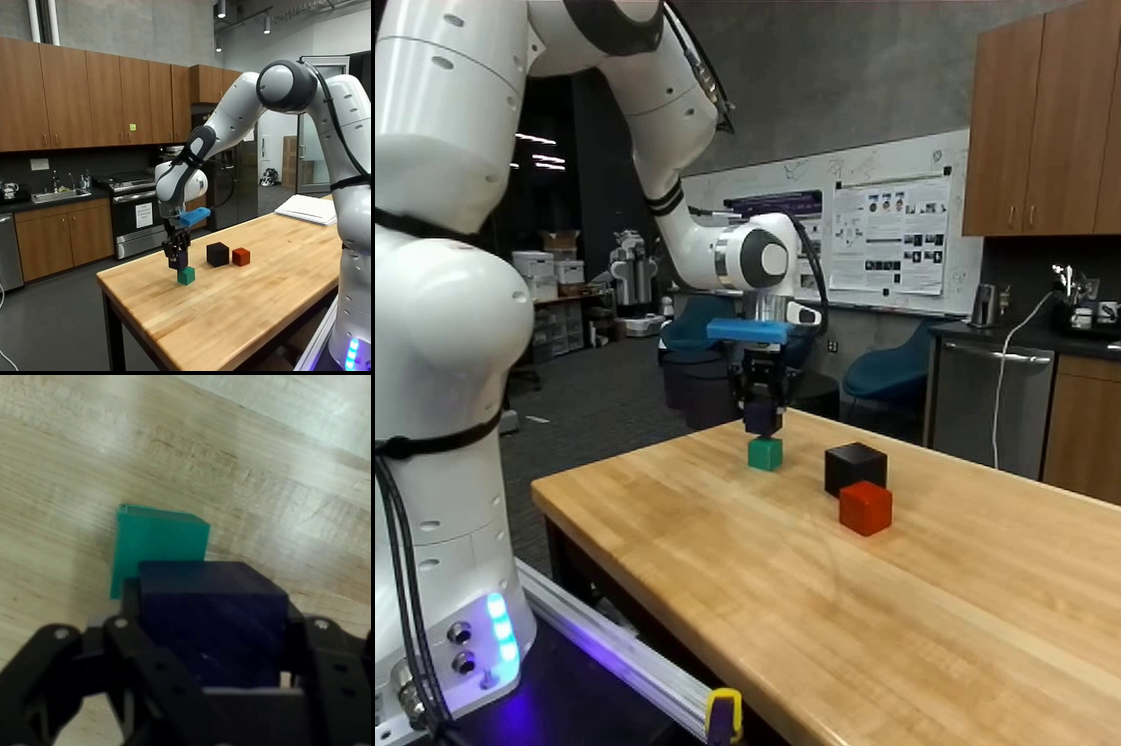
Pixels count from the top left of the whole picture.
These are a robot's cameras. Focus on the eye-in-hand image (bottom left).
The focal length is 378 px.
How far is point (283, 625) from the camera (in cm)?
13.3
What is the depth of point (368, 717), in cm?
7.7
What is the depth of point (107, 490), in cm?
22.3
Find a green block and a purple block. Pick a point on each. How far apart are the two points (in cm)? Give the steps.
Green block: pixel (160, 539), depth ≈ 17.7 cm
Purple block: pixel (214, 637), depth ≈ 13.1 cm
Offset across the image ≈ 3.9 cm
Depth offset = 17.7 - 13.1 = 4.6 cm
Distance = sqrt(offset across the image^2 + depth offset^2) = sqrt(3.9^2 + 4.6^2) = 6.0 cm
